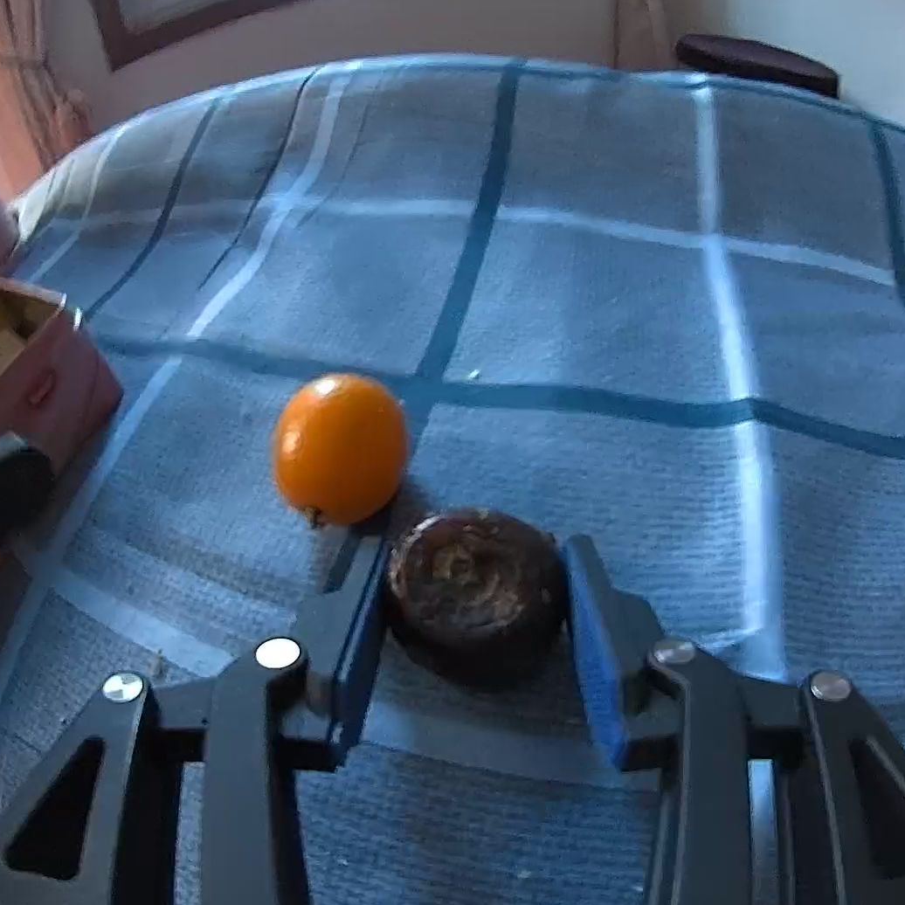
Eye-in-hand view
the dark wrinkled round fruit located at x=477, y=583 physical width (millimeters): 37
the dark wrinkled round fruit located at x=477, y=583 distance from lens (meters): 0.101
